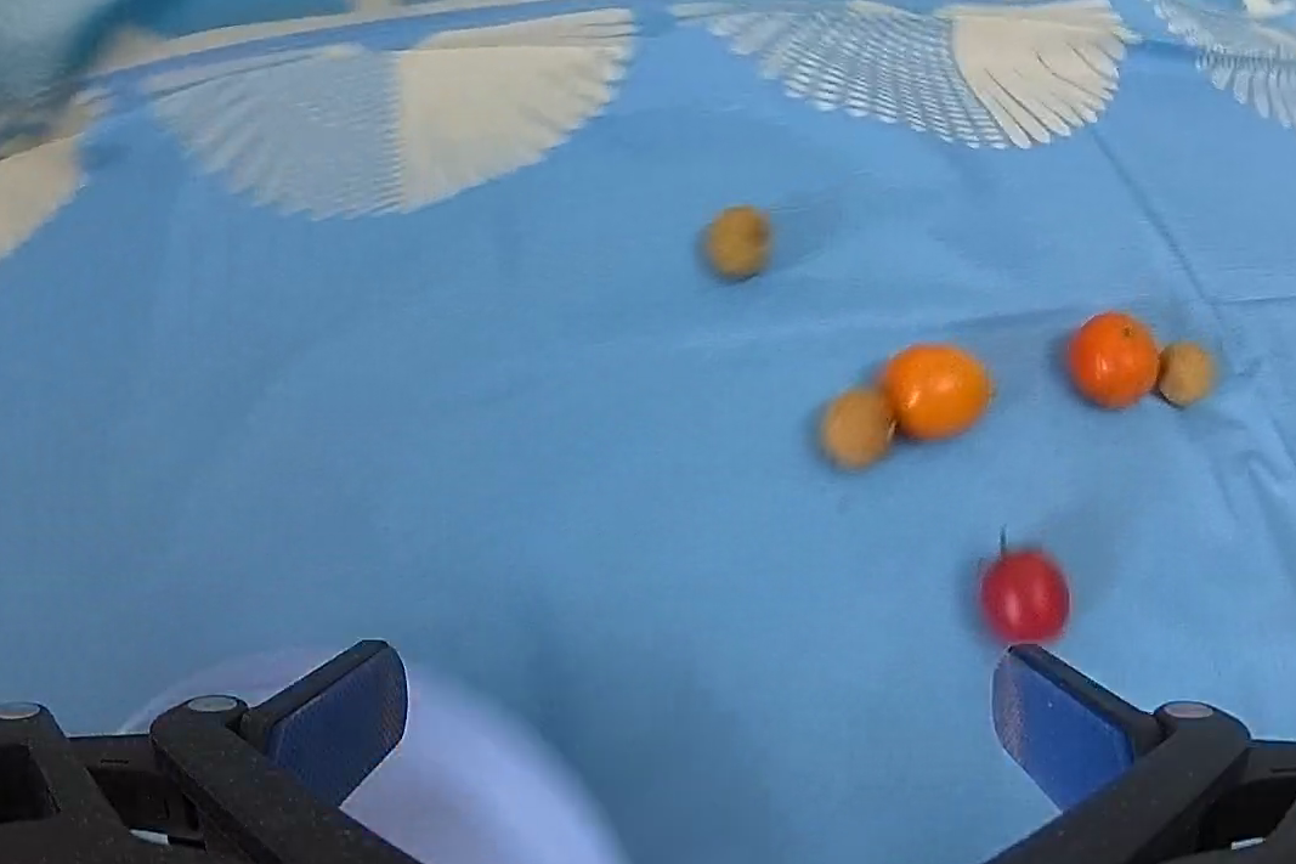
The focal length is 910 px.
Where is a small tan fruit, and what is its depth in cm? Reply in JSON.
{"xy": [855, 429], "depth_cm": 31.6}
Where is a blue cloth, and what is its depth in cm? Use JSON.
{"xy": [485, 429], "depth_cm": 32.7}
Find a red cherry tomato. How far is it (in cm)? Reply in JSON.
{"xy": [1024, 594], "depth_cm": 28.0}
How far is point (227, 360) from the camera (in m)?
0.334
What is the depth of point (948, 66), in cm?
44.9
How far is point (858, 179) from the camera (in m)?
0.401
